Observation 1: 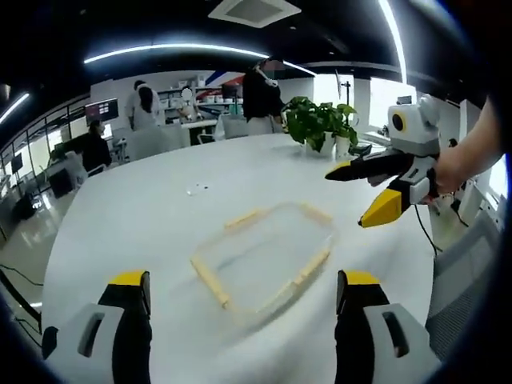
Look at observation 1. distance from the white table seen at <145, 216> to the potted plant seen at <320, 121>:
72.4 cm
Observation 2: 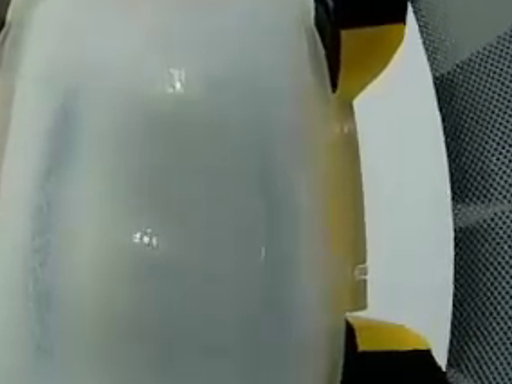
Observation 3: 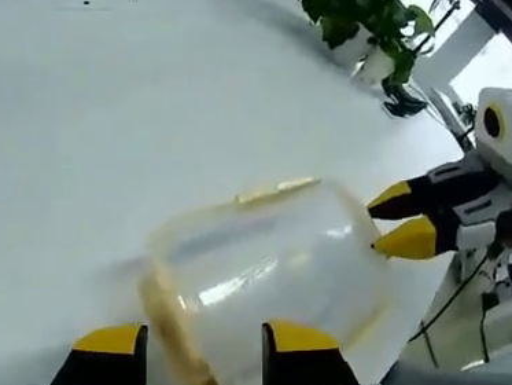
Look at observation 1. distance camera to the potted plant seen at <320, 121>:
64.3 cm
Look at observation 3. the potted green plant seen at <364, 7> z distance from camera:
51.2 cm
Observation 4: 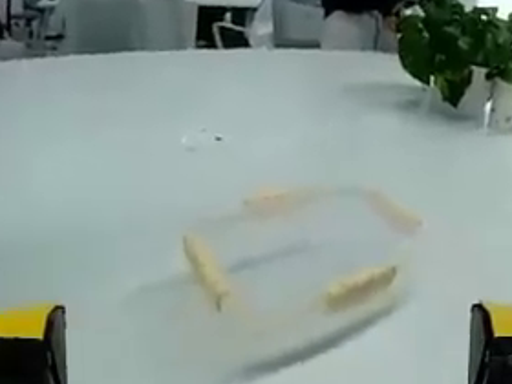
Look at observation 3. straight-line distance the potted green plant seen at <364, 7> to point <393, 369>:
65.4 cm
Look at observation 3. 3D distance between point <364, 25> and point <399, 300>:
57.4 cm
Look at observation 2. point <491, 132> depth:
21.4 cm
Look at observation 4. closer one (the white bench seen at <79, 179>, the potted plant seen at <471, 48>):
the white bench
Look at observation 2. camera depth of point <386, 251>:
18.1 cm
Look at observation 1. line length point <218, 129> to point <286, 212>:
264.8 cm
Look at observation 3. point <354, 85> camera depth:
65.3 cm
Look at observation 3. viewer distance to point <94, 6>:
30.8 cm
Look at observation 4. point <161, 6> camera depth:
133.5 cm
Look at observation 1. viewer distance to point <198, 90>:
461.3 cm
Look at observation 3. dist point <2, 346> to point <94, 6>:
42.6 cm
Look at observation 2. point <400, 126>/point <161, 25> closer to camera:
point <161, 25>
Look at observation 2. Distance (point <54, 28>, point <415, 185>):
19.5 cm
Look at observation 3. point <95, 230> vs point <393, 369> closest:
point <95, 230>
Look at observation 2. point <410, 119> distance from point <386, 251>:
7.3 cm
